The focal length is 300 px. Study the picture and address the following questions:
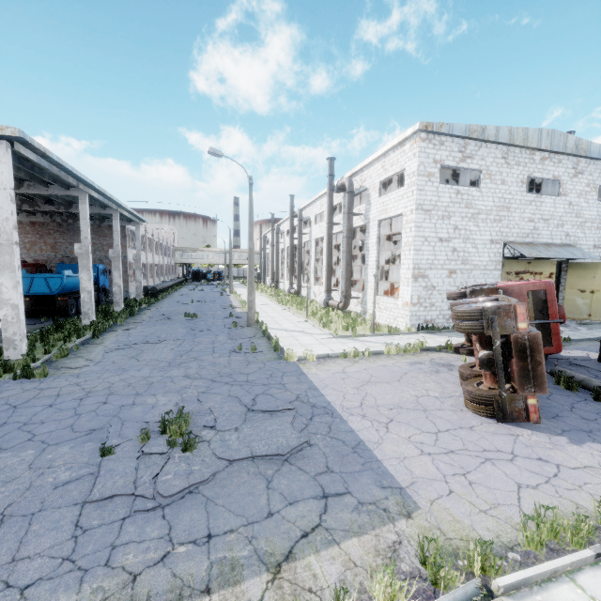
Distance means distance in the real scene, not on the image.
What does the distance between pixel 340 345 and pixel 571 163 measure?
19788mm

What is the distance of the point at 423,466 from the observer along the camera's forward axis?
5488mm

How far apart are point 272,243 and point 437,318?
37980mm

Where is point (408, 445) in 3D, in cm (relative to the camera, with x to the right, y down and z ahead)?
(219, 296, 613)

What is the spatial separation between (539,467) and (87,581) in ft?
23.3

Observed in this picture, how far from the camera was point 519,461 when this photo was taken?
566 centimetres

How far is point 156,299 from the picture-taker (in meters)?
31.2

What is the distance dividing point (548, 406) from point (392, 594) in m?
7.51

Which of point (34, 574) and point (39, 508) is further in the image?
point (39, 508)

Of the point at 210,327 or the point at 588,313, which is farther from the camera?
the point at 588,313

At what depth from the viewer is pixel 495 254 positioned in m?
18.5

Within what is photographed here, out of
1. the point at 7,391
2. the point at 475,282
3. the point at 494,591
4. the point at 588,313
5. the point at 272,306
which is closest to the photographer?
the point at 494,591

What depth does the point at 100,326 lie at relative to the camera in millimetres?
17359

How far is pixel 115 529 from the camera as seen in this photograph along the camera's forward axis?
13.4 feet

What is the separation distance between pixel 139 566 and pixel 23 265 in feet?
101

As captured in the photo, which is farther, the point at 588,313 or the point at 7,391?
the point at 588,313

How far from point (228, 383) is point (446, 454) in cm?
613

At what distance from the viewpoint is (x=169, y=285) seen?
143 ft

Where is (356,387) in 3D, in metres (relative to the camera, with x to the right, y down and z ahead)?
(1.70, 2.64, 9.13)

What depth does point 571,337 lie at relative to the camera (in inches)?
651

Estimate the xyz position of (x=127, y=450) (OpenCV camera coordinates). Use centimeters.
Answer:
(-334, 289, 579)

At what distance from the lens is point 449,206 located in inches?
679

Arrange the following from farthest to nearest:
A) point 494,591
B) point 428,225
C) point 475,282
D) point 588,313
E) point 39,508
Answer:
point 588,313 → point 475,282 → point 428,225 → point 39,508 → point 494,591
